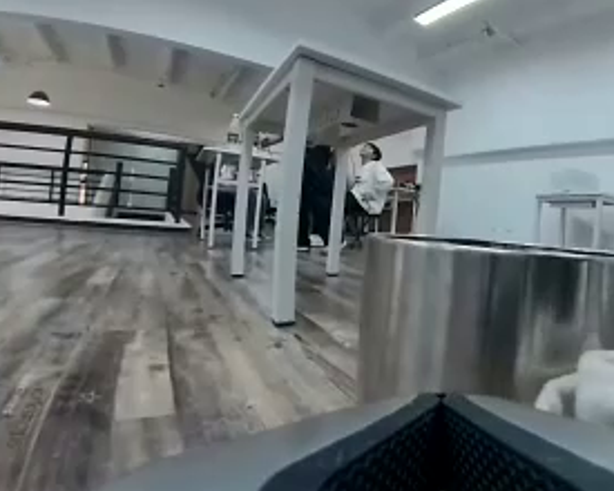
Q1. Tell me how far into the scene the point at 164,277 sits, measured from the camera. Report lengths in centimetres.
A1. I'd say 155.9 centimetres.

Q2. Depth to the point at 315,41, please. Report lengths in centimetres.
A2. That's 440.1 centimetres.

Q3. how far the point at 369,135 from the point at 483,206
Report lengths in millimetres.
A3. That's roughly 3764 millimetres.

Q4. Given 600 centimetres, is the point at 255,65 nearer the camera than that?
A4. yep

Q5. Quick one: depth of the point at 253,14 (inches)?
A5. About 159.3 inches from the camera.

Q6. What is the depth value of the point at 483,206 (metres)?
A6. Maybe 4.464 metres.

